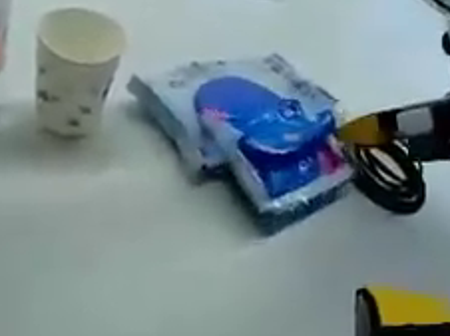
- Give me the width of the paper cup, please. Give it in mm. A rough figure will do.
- Roughly 52mm
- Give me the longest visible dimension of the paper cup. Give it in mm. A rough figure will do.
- Roughly 97mm
